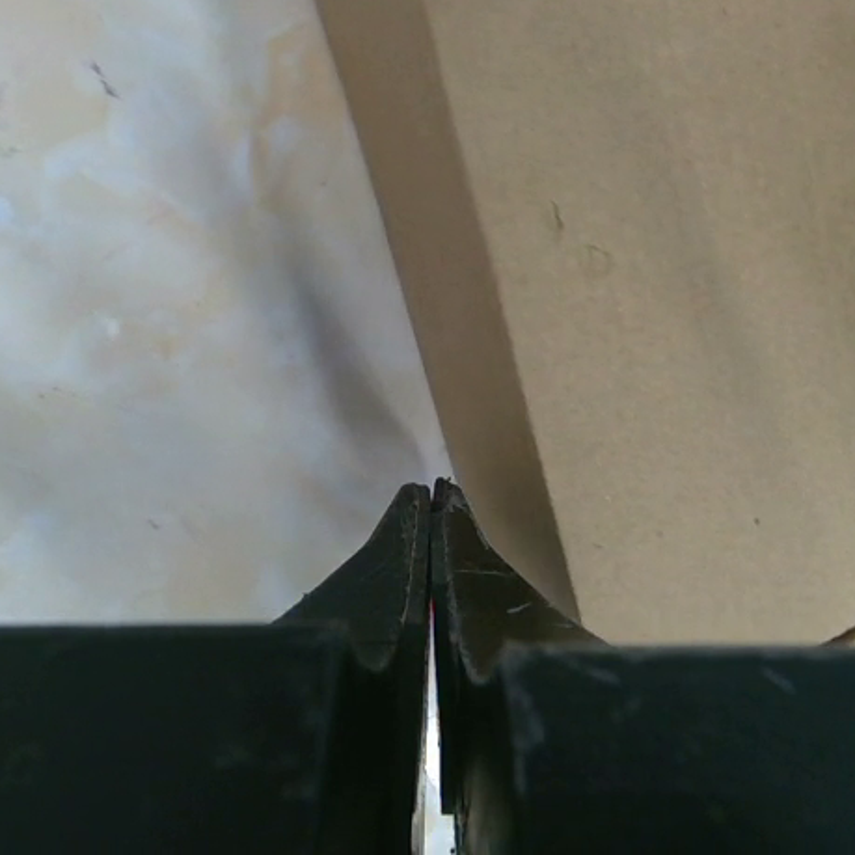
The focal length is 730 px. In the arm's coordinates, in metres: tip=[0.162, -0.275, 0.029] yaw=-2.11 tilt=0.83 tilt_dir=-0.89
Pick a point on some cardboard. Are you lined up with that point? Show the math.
Cardboard: pixel (647, 170)
Where the gripper would land if lowered vertically: (405, 486)
Offset right in the picture ≈ 0.021 m
Offset up in the picture ≈ 0.059 m
Picture right, in the arm's axes = (cos(yaw), sin(yaw)) = (cos(-2.11), sin(-2.11)) = (-0.513, -0.858)
Picture up, in the arm's axes = (-sin(yaw), cos(yaw)) = (0.858, -0.513)
Move = offset right × picture right + offset up × picture up = 0.021 × (-0.513, -0.858) + 0.059 × (0.858, -0.513) = (0.040, -0.048) m
Target = tip + move = (0.162, -0.275) + (0.040, -0.048) = (0.202, -0.323) m
Distance to move = √(0.040² + (-0.048)²) = 0.062 m
Lined up (within 0.02 m)? 0.062 ≥ 0.02, so no
